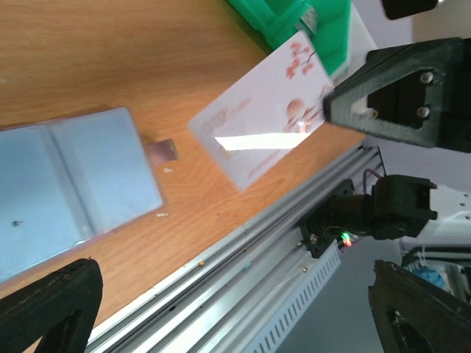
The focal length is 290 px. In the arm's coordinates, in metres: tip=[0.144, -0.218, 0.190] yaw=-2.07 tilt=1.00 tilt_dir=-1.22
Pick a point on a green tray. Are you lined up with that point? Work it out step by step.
Green tray: at (275, 18)
Where the gripper would land if lowered vertically: (70, 254)
Offset right in the picture ≈ 0.200 m
Offset up in the picture ≈ 0.306 m
Picture right, in the arm's axes = (cos(yaw), sin(yaw)) = (cos(-2.07), sin(-2.07)) = (-0.479, -0.878)
Picture up, in the arm's axes = (-sin(yaw), cos(yaw)) = (0.878, -0.479)
Move = offset right * picture right + offset up * picture up = 0.200 * (-0.479, -0.878) + 0.306 * (0.878, -0.479) = (0.173, -0.322) m
New position = tip + move = (0.144, -0.218) + (0.173, -0.322) = (0.317, -0.540) m
Distance to move = sqrt(0.173^2 + (-0.322)^2) = 0.366 m
Lined up (within 0.02 m)? 0.366 >= 0.02, so no
